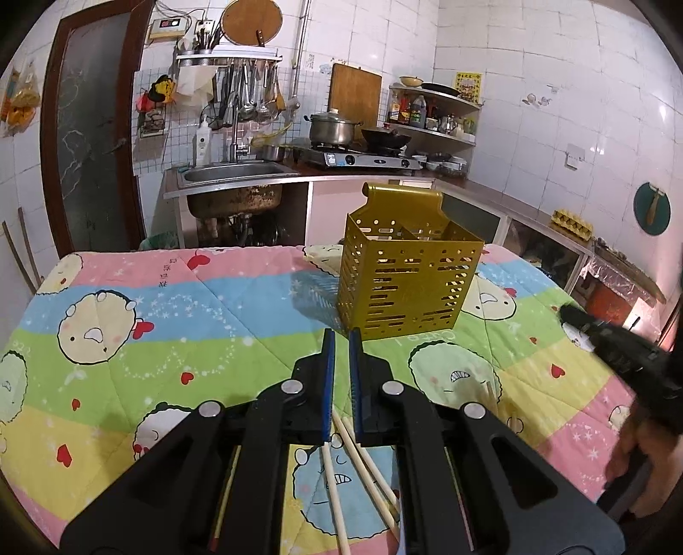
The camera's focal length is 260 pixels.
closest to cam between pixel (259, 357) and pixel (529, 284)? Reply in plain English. That's pixel (259, 357).
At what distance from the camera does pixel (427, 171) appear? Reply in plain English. It's roughly 172 cm from the lens.
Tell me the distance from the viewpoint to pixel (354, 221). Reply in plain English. I'd say 27 cm.
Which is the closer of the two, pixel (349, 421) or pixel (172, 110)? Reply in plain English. Pixel (349, 421) is in front.
